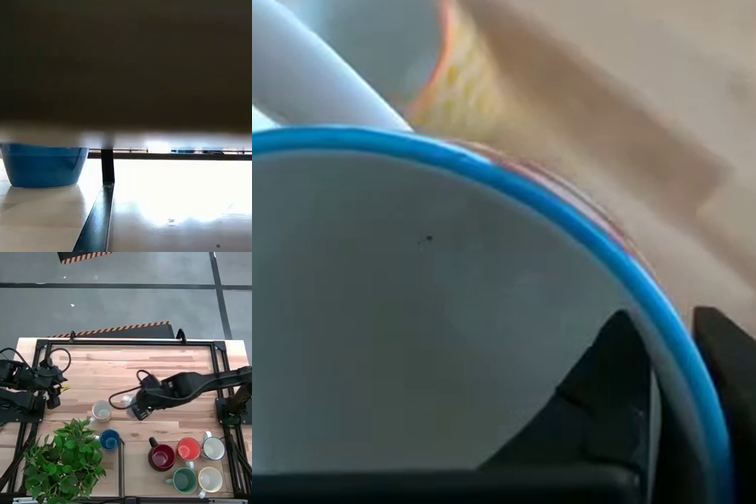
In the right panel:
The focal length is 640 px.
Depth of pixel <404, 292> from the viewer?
About 0.118 m from the camera.
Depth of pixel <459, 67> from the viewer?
About 0.277 m from the camera.
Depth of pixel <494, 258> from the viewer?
About 0.111 m from the camera.
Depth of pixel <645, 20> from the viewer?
About 0.343 m from the camera.
